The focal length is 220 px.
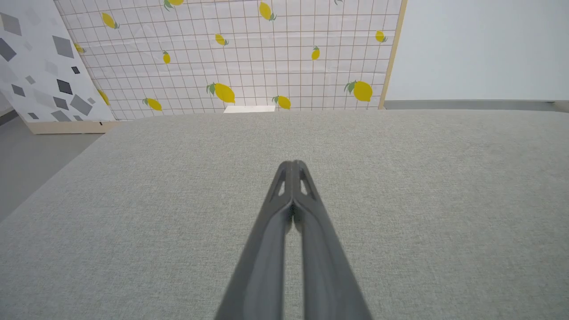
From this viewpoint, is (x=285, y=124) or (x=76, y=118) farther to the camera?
(x=76, y=118)

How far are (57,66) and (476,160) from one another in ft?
4.751

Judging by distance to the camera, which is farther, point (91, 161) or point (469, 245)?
point (91, 161)

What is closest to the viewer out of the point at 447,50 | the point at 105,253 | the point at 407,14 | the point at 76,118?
the point at 105,253

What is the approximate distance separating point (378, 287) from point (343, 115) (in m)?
0.309

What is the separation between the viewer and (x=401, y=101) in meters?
1.116

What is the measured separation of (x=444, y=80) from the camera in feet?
3.404

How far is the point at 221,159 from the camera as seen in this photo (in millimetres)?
317

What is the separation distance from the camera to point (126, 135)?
410 millimetres

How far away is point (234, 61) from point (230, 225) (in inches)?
30.95

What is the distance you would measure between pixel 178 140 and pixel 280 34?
2.033ft

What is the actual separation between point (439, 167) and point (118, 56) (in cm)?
113.8

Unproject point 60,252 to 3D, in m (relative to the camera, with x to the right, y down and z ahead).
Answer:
(-0.238, 0.107, 0.217)

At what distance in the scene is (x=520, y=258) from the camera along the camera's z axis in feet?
0.614

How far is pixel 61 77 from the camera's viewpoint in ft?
3.049

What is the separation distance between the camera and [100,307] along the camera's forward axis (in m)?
0.177

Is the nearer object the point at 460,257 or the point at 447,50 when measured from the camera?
the point at 460,257

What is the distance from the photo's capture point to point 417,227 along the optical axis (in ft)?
0.709

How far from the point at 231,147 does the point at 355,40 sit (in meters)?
0.706

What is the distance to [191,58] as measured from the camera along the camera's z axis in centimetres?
86.0

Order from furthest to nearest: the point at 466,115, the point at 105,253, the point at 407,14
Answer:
1. the point at 407,14
2. the point at 466,115
3. the point at 105,253

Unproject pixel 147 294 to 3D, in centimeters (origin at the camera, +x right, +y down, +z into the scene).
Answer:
(-12.0, 12.6, 18.4)

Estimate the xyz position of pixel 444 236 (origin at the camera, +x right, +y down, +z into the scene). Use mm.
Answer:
(158, 83, 208)
